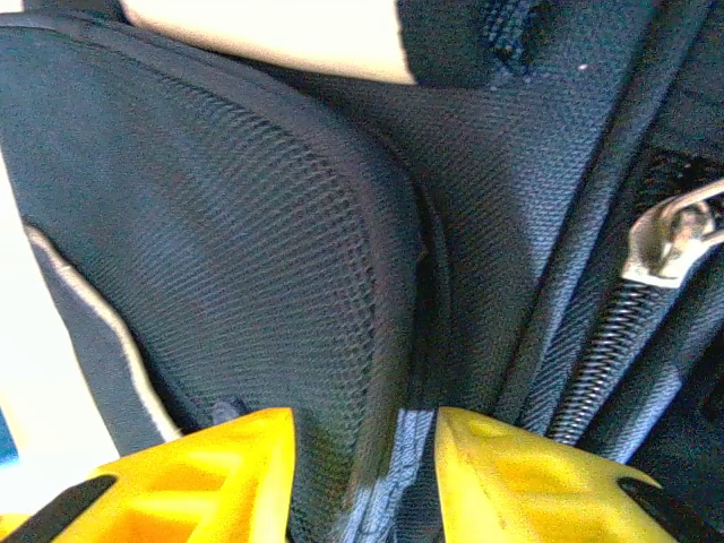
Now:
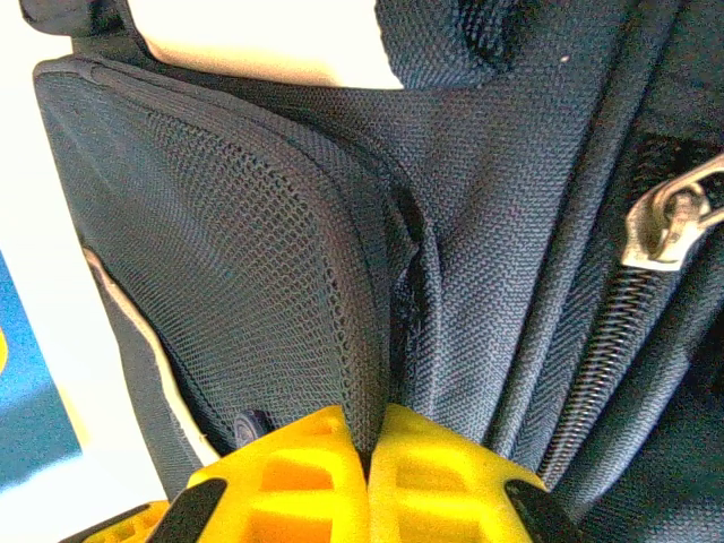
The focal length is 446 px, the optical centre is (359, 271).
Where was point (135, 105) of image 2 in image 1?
[95, 51]
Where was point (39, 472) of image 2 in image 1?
out of view
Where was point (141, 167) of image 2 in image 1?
[100, 127]
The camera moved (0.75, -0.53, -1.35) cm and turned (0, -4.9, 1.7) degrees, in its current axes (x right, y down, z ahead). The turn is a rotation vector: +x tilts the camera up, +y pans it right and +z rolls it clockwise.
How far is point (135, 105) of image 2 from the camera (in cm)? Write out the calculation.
Same point in image 1: (95, 51)
Lens distortion: small
With the camera's turn undone = (95, 51) rotated by (0, 4.9, -1.7) degrees = (138, 68)
Shift in y = 68 - 105 = -37 px
Pixels from centre = 68 - 271 = -203 px
Depth = (focal length × move down - pixels from centre × move ahead) / shift = (446 × (-0.53) - (-203) × (-1.35)) / (-37) = (-236.38 - 274.05) / (-37) = -510.43 / (-37) = 13.8 cm
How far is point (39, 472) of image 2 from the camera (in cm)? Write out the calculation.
Same point in image 1: out of view, so can't triangulate
Estimated depth ≈ 57.9 cm
